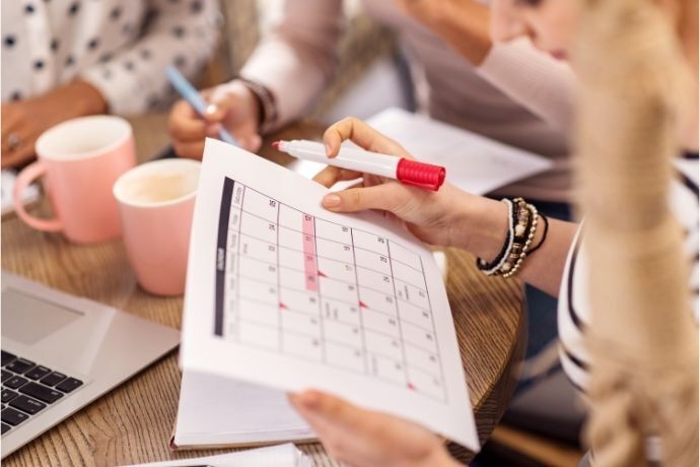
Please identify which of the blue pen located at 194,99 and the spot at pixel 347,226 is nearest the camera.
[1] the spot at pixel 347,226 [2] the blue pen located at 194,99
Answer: 1
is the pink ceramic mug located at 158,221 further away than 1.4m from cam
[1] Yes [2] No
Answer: 2
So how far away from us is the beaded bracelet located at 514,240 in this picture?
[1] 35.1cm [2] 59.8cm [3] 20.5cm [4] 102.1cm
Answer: 4
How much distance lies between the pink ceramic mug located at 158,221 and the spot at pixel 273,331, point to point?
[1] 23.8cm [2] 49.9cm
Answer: 1
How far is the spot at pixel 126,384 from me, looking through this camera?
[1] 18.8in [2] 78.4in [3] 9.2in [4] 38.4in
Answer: 4
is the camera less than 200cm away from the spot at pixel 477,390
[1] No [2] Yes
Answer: 2
